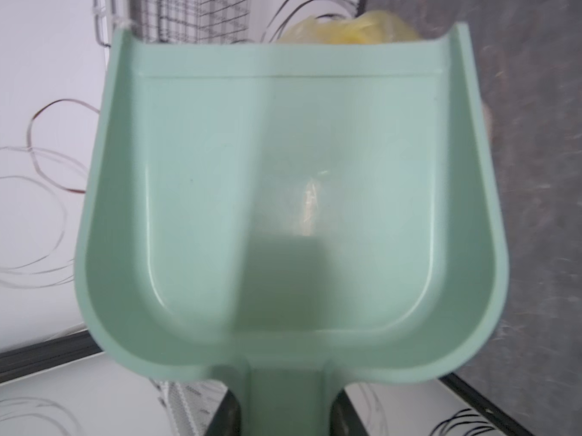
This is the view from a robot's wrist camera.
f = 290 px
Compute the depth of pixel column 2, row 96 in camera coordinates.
Approximately 13.7in.

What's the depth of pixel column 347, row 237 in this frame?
4.7in or so.

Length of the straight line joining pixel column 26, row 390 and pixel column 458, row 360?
Around 22.6in, point to point.

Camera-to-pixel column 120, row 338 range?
Estimated at 3.5in.

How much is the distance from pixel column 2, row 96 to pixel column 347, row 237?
It's about 18.1in.

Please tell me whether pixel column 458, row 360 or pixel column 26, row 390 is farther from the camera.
Probably pixel column 26, row 390.

